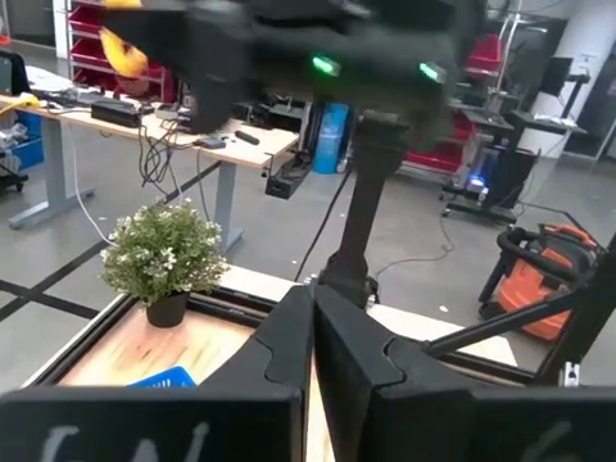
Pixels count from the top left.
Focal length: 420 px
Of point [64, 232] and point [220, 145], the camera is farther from point [64, 232].
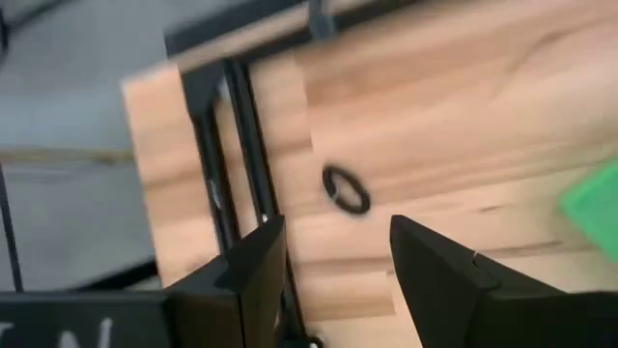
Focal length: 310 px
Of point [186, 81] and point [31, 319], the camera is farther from point [186, 81].
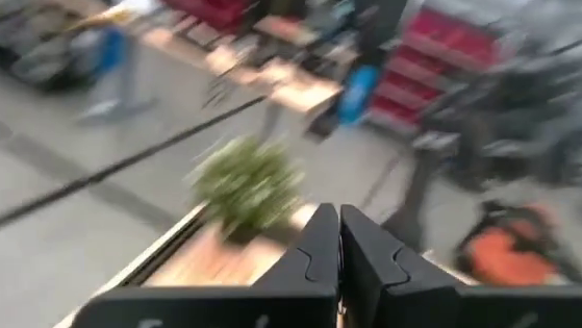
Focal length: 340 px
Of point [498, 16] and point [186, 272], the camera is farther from point [498, 16].
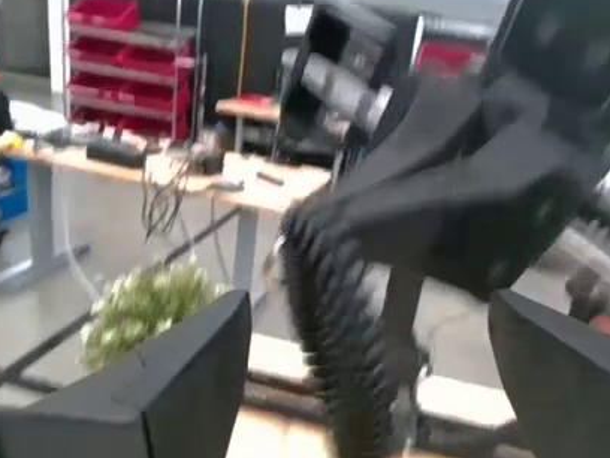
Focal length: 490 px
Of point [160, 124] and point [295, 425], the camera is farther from point [160, 124].
